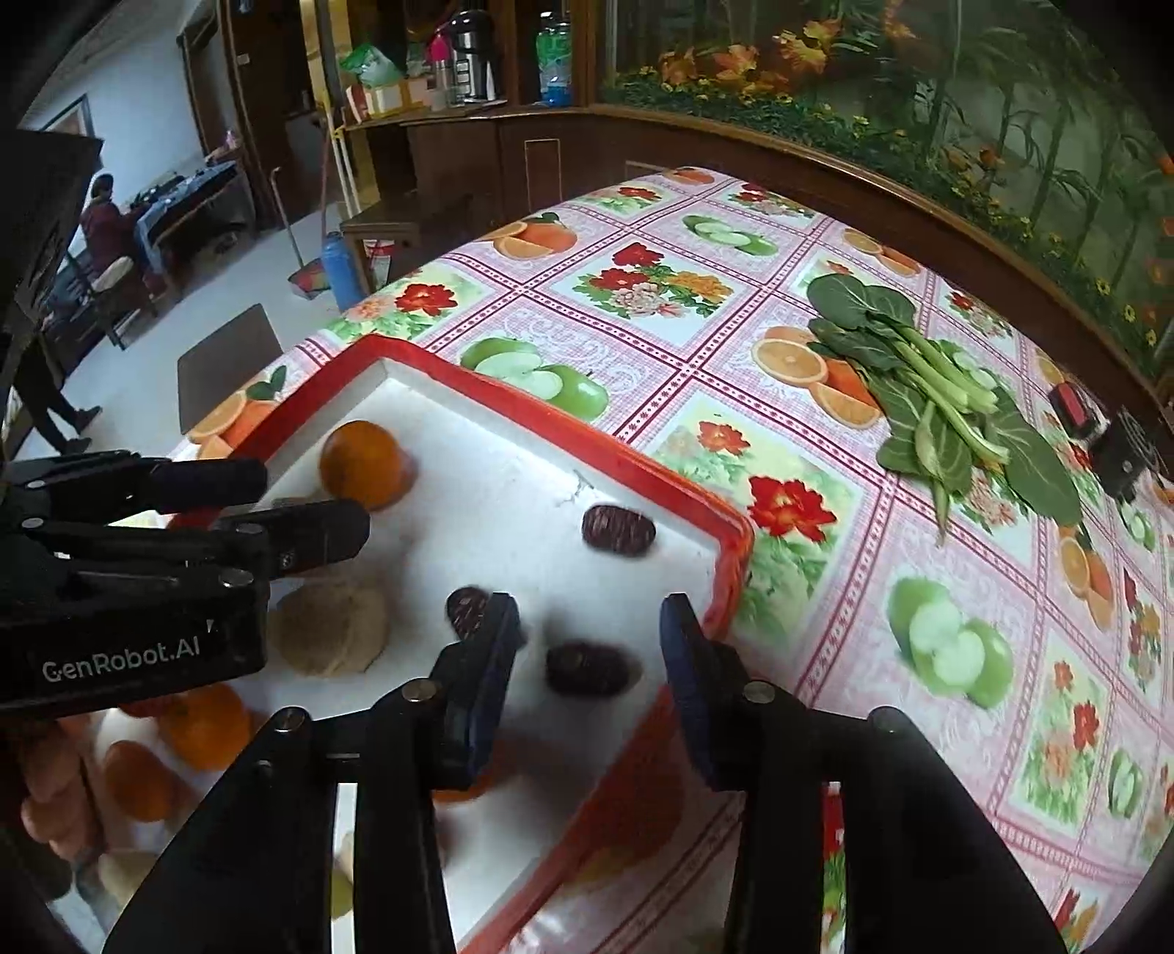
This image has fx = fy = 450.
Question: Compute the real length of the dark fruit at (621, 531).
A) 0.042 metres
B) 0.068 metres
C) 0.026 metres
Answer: C

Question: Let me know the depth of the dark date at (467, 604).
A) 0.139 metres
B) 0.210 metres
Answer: A

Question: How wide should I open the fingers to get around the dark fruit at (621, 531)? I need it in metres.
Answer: 0.016 metres

